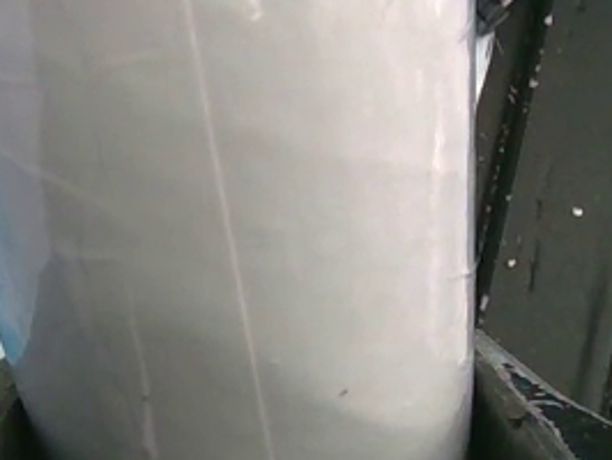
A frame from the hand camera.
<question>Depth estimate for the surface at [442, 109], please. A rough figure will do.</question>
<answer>From the lens, the surface at [442, 109] is about 91 millimetres away.</answer>
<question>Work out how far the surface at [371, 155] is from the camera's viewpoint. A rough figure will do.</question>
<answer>From where the picture was taken, the surface at [371, 155] is about 85 millimetres away.</answer>
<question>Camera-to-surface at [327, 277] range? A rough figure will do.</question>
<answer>The distance from the camera to the surface at [327, 277] is 88 millimetres.</answer>
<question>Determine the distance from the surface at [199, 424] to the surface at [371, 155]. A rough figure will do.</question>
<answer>The real-world distance between the surface at [199, 424] and the surface at [371, 155] is approximately 33 millimetres.</answer>
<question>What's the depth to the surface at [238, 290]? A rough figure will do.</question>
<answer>The surface at [238, 290] has a depth from the camera of 86 millimetres.</answer>
